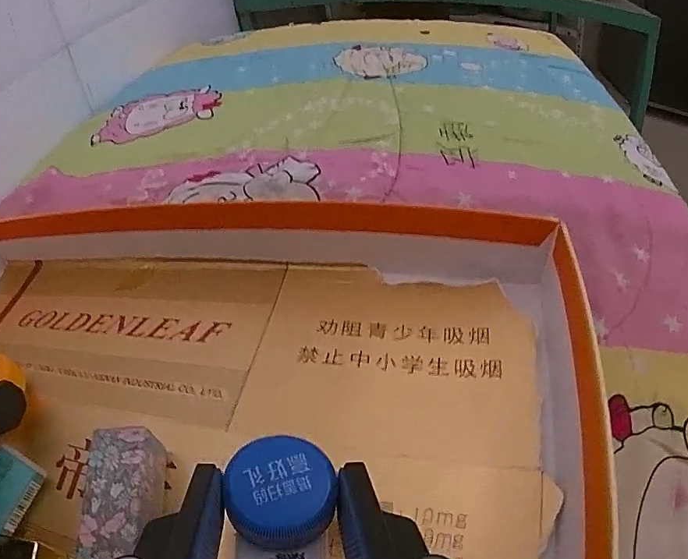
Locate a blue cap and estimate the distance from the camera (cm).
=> (280,500), 11 cm
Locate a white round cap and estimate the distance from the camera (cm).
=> I can't tell, because I don't see any white round cap.
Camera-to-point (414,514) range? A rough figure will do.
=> Point (414,514) sits about 13 cm away.
